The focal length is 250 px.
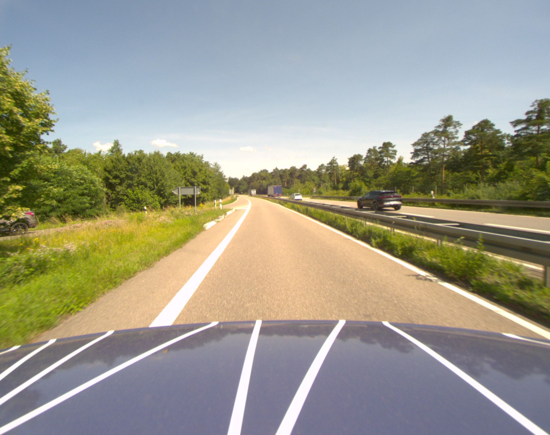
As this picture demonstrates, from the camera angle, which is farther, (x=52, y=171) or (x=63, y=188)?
(x=63, y=188)

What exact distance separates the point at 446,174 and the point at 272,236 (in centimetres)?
7655

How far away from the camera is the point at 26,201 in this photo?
6.33 meters

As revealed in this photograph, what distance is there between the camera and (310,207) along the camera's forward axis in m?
17.9

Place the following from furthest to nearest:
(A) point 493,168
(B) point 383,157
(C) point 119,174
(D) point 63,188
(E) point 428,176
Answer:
(B) point 383,157 → (E) point 428,176 → (A) point 493,168 → (C) point 119,174 → (D) point 63,188

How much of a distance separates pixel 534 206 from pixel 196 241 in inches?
627

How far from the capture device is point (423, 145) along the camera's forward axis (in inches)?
2602

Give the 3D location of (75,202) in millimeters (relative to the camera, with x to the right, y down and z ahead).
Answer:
(-18697, -1419, 21769)

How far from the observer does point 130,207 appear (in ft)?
99.1

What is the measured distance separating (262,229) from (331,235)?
347 centimetres

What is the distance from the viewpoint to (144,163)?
32885mm

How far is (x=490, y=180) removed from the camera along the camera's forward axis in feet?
196

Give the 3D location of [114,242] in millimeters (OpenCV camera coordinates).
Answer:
(-5088, 771, 7544)

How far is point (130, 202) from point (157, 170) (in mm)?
6232

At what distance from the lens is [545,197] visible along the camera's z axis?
12868 millimetres

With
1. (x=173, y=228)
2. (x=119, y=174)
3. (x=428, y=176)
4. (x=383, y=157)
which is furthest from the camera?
(x=383, y=157)

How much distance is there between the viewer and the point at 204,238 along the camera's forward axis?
32.6ft

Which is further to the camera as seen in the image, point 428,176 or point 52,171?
point 428,176

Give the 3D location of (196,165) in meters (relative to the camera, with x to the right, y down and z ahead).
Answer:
(-17.04, -11.23, 51.39)

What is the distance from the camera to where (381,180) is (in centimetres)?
7324

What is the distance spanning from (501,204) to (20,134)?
67.4 ft

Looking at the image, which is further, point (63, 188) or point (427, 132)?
point (427, 132)

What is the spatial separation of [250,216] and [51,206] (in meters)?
13.0
